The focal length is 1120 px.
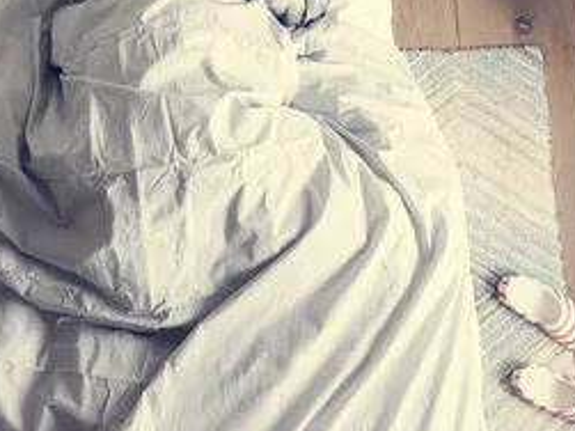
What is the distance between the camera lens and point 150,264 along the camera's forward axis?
1416 millimetres

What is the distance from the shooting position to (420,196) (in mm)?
1615

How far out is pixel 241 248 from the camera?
4.83 feet

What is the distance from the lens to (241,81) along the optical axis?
1491mm

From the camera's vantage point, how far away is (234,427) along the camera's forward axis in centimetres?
143

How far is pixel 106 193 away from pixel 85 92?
0.14 m

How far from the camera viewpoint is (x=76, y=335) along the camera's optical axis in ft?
4.76

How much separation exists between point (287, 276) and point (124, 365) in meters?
0.24

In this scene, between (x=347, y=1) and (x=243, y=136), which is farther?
(x=347, y=1)

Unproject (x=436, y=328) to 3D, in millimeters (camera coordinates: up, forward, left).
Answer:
(-150, 1553, -197)

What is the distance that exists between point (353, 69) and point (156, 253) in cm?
48

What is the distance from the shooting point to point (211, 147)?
1439 mm

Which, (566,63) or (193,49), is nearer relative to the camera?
(193,49)

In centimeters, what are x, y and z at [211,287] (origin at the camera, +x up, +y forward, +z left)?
(-9, 147, 10)

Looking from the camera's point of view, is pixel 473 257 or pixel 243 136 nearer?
pixel 243 136

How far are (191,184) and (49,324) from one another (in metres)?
0.27

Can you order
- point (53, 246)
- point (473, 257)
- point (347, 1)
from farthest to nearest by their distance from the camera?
point (473, 257), point (347, 1), point (53, 246)

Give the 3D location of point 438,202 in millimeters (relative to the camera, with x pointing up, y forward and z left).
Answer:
(20, 1638, -214)

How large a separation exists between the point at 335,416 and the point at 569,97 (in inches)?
41.4

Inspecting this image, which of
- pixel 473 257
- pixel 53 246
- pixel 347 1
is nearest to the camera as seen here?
pixel 53 246

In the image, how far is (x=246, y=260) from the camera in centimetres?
147

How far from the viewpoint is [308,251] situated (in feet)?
4.89

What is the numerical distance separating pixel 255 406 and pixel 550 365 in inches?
35.0
